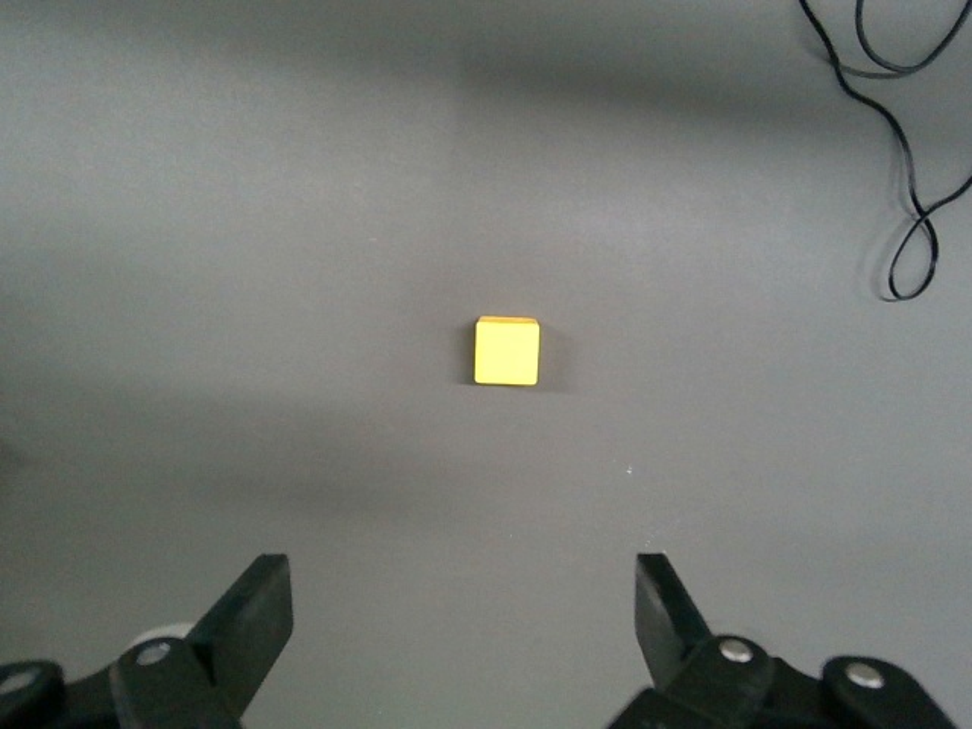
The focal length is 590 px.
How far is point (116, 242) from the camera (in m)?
0.516
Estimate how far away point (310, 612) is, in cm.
57.3
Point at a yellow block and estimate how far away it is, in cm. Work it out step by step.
Pixel: (508, 340)
Endpoints: (505, 383), (508, 318)
Span in pixels = sqrt((508 - 505)^2 + (383 - 318)^2) = 65 px
Physical span ≈ 5.2 cm
Depth = focal length * physical span / span in pixels = 590 * 5.2 / 65 = 47.2 cm
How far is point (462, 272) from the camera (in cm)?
51.5
